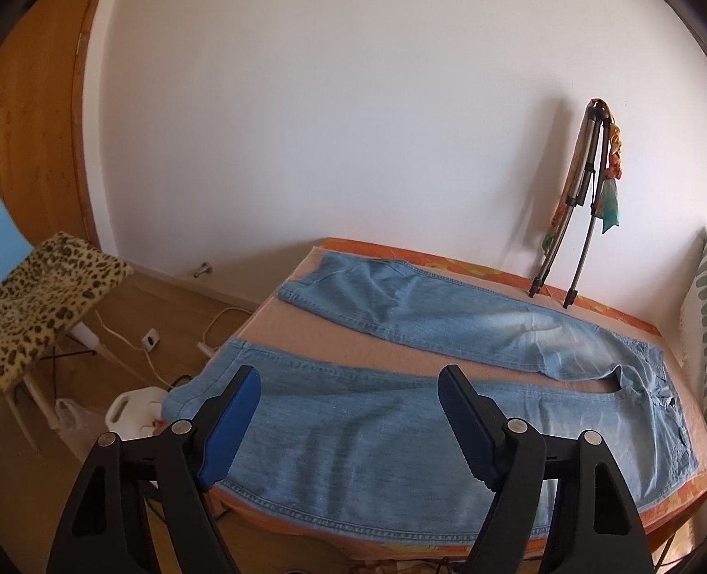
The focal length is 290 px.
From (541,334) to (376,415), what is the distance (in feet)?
1.10

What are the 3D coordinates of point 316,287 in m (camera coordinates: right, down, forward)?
(-0.065, 0.000, 0.502)

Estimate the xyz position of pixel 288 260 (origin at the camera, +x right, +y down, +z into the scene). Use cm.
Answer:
(-18.9, -7.7, 81.6)

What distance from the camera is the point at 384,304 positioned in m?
0.46

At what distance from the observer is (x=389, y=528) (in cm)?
18.3

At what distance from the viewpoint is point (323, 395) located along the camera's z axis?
314 mm

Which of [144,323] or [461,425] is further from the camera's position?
[144,323]

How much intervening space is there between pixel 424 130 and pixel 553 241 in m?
0.37

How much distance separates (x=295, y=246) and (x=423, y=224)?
1.153 feet

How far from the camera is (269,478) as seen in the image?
8.51 inches

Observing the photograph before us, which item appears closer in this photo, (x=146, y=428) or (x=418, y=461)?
(x=418, y=461)

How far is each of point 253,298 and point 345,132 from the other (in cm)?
61.8

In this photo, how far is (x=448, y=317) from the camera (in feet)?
1.44

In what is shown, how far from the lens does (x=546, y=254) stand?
0.54m

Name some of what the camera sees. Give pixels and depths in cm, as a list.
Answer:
- bed (272, 323): 42.2 cm
- pants (402, 430): 27.1 cm

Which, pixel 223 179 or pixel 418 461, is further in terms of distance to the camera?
pixel 223 179

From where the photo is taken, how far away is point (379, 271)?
53.9cm

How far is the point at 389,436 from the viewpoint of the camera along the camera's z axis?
0.867 feet
